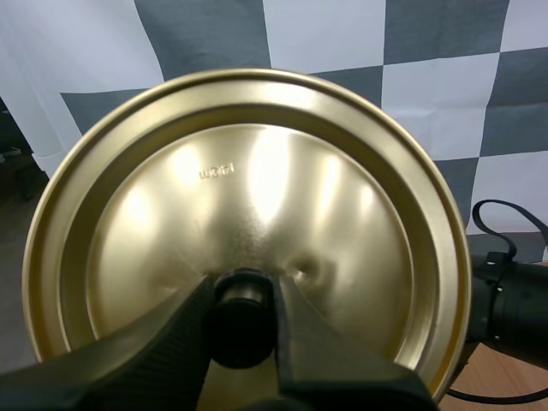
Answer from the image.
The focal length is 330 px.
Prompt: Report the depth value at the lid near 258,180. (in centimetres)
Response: The camera sees the lid near 258,180 at a depth of 14.6 centimetres.

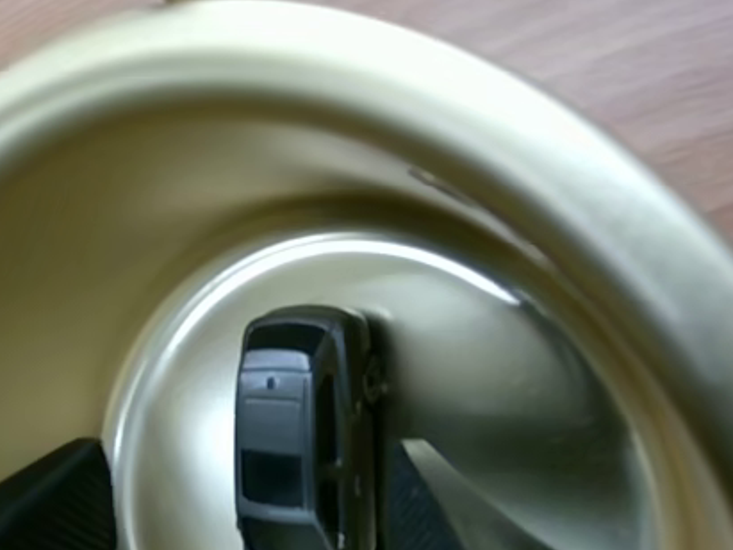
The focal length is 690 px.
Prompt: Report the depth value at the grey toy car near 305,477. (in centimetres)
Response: The camera sees the grey toy car near 305,477 at a depth of 11.6 centimetres.

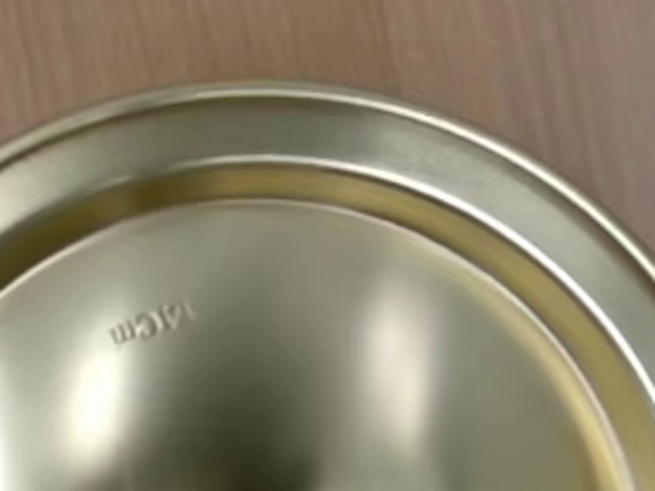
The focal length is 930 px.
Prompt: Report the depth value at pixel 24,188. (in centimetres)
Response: The camera sees pixel 24,188 at a depth of 14.2 centimetres.

